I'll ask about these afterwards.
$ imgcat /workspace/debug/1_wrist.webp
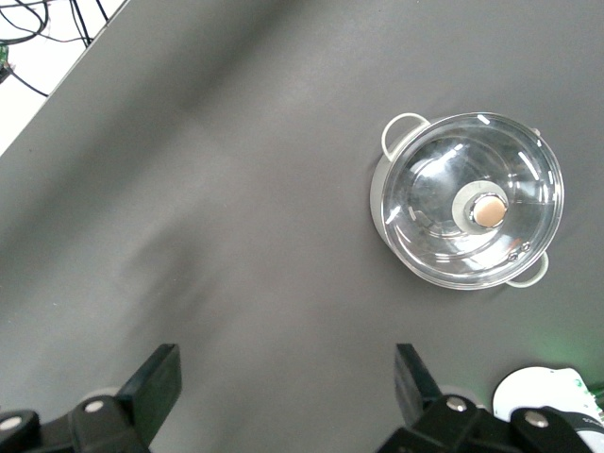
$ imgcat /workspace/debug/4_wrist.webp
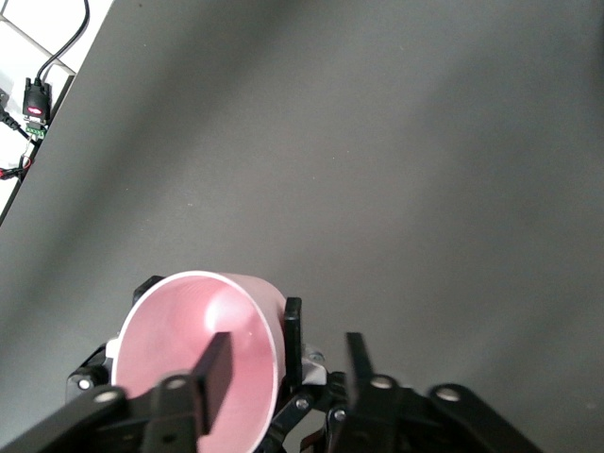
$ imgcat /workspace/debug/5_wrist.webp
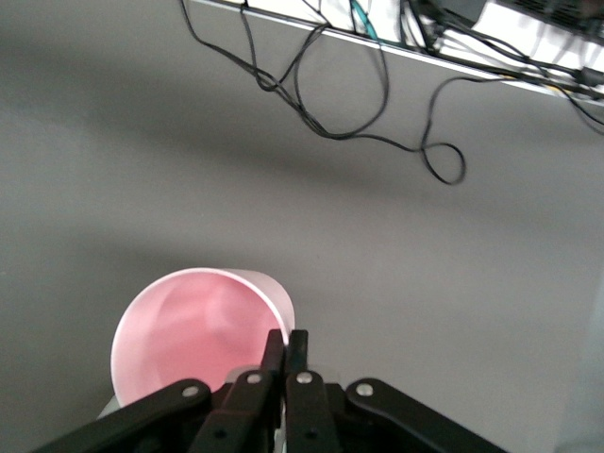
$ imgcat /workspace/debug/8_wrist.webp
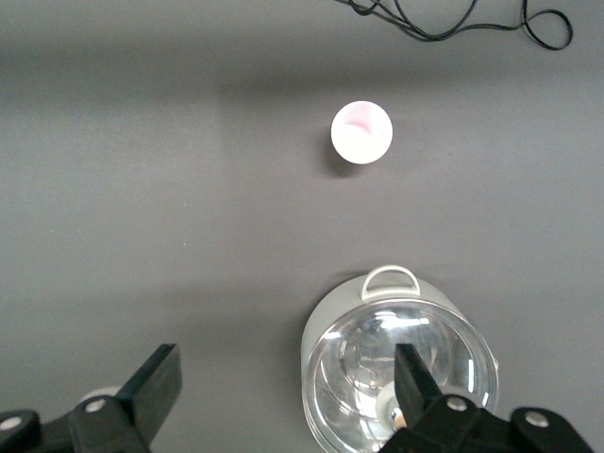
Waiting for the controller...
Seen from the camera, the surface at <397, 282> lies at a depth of 47.2 cm.
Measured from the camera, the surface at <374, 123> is 49.3 cm away.
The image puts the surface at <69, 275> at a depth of 56.5 cm.
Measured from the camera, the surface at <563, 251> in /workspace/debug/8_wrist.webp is 55.6 cm away.
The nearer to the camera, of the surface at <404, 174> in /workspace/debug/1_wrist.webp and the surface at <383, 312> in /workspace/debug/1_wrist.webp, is the surface at <404, 174> in /workspace/debug/1_wrist.webp.
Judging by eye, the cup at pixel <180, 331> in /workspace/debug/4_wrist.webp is 21.9 cm from the camera.
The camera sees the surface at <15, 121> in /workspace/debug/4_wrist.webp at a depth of 56.9 cm.
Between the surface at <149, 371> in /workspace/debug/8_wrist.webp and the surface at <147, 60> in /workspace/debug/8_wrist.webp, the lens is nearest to the surface at <149, 371> in /workspace/debug/8_wrist.webp.
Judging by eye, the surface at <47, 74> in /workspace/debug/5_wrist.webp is 46.6 cm from the camera.
